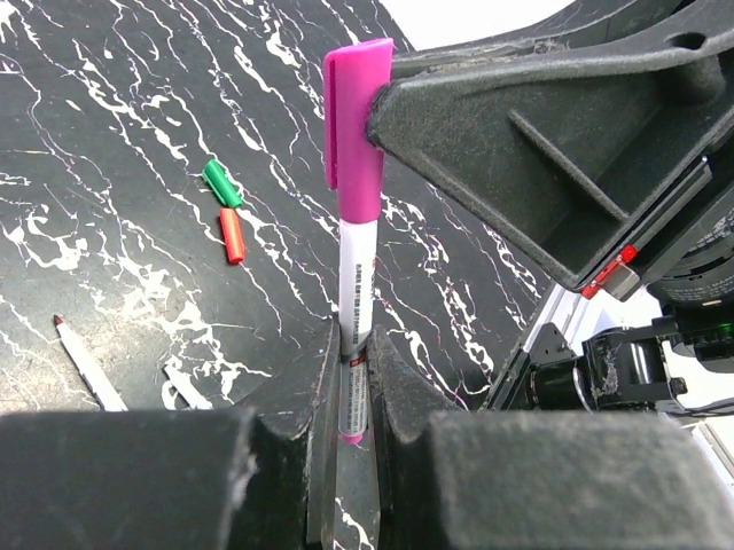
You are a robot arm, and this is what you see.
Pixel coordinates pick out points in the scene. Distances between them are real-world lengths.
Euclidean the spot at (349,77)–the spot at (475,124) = 3.1 centimetres
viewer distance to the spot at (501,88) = 10.1 centimetres
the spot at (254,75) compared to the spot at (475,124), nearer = The spot at (475,124)
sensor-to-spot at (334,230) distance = 41.9 centimetres
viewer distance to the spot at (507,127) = 10.8 centimetres
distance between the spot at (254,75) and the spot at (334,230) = 17.0 centimetres
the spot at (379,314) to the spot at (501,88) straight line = 32.3 centimetres
